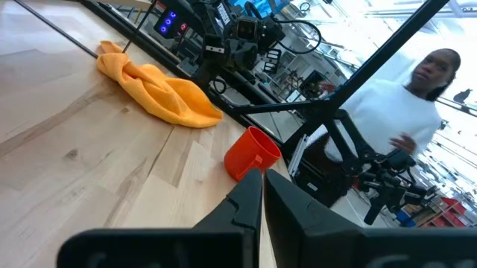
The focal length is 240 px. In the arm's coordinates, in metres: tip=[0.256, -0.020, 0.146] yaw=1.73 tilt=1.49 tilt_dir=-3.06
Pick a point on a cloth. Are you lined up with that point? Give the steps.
Cloth: pixel (158, 92)
Spot straight below the gripper: below the picture
Offset right in the picture ≈ -0.086 m
Offset up in the picture ≈ 0.338 m
Picture right, in the arm's axes = (cos(yaw), sin(yaw)) = (cos(1.73), sin(1.73)) = (-0.159, 0.987)
Picture up, in the arm's axes = (-sin(yaw), cos(yaw)) = (-0.987, -0.159)
Move = offset right · picture right + offset up · picture up = -0.086 · (-0.159, 0.987) + 0.338 · (-0.987, -0.159) = (-0.320, -0.139) m
New position = tip + move = (0.256, -0.020) + (-0.320, -0.139) = (-0.064, -0.159) m
Length of the move = √((-0.320)² + (-0.139)²) = 0.349 m
Lined up (within 0.02 m)? 0.349 ≥ 0.02, so no
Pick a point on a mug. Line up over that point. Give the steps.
Mug: pixel (250, 153)
Spot straight below the gripper: below the picture
Offset right in the picture ≈ 0.114 m
Offset up in the picture ≈ 0.307 m
Picture right, in the arm's axes = (cos(yaw), sin(yaw)) = (cos(1.73), sin(1.73)) = (-0.159, 0.987)
Picture up, in the arm's axes = (-sin(yaw), cos(yaw)) = (-0.987, -0.159)
Move = offset right · picture right + offset up · picture up = 0.114 · (-0.159, 0.987) + 0.307 · (-0.987, -0.159) = (-0.321, 0.064) m
New position = tip + move = (0.256, -0.020) + (-0.321, 0.064) = (-0.065, 0.044) m
Length of the move = √((-0.321)² + 0.064²) = 0.327 m
Already lined up (within 0.02 m)? 0.327 ≥ 0.02, so no
